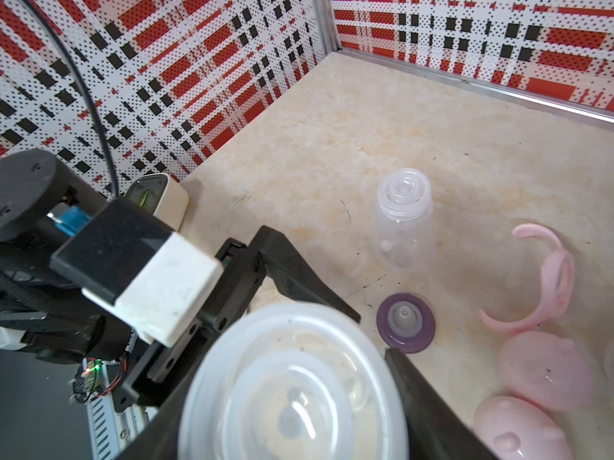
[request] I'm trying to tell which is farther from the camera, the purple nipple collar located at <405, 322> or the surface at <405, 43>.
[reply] surface at <405, 43>
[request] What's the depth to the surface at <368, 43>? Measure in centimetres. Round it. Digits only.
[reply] 68
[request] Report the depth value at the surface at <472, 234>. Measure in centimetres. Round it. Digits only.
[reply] 37
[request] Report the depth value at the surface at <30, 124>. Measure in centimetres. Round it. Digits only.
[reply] 45
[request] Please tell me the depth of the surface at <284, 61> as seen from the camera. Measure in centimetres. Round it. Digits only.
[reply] 70
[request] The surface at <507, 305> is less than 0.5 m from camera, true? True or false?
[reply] true
